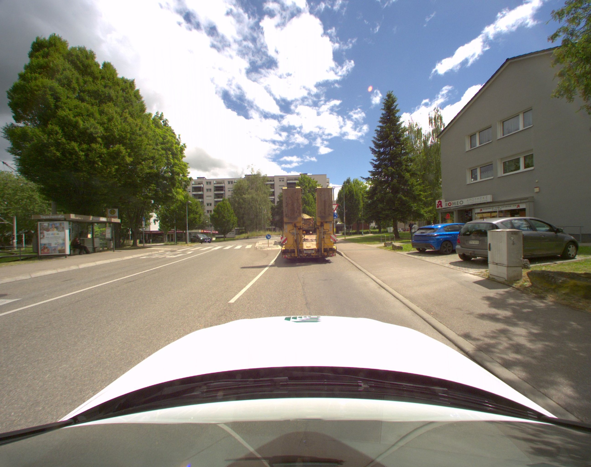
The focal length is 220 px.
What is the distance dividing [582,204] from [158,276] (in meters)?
21.4

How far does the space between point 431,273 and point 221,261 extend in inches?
372

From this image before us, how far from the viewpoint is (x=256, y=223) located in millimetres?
61461

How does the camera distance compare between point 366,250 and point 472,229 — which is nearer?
point 472,229

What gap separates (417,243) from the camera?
11.4 meters

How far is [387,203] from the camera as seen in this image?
23.0 metres

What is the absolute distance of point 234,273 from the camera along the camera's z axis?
794 cm

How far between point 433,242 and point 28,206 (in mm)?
86632

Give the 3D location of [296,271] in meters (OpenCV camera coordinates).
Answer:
(-0.11, 1.44, 8.15)

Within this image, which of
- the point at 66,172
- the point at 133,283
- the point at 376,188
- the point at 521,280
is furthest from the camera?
the point at 376,188

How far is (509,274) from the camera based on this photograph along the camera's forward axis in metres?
5.24

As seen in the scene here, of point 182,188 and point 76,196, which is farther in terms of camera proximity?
point 182,188

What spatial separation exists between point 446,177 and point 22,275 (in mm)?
27430

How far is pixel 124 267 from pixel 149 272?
2.39 m

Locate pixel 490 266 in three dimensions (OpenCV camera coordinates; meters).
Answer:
(4.96, 0.88, 5.74)

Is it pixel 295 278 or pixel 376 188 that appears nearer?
pixel 295 278

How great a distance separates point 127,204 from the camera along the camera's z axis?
24817 mm

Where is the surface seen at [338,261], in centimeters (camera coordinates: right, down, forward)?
(183, 135, 1029)

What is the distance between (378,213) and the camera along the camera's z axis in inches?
988

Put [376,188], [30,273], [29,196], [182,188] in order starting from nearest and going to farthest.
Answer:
[30,273] → [376,188] → [182,188] → [29,196]

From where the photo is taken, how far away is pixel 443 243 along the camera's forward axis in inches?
410

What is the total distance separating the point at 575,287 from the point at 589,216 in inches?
538

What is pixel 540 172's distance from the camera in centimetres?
1403
